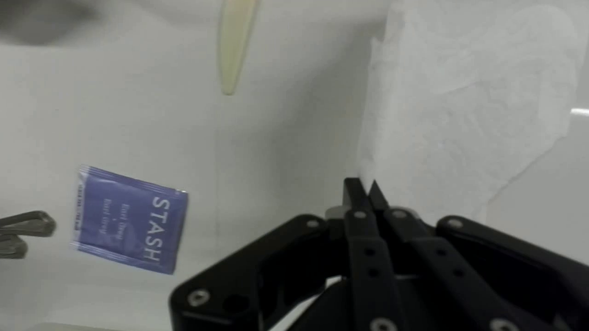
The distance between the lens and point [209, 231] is 0.238m.
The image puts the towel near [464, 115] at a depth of 0.195m.
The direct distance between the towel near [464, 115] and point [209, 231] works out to 0.181m.
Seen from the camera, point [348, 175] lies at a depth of 0.216m.
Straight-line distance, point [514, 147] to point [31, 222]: 0.333m.
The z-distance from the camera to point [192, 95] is 0.217m.
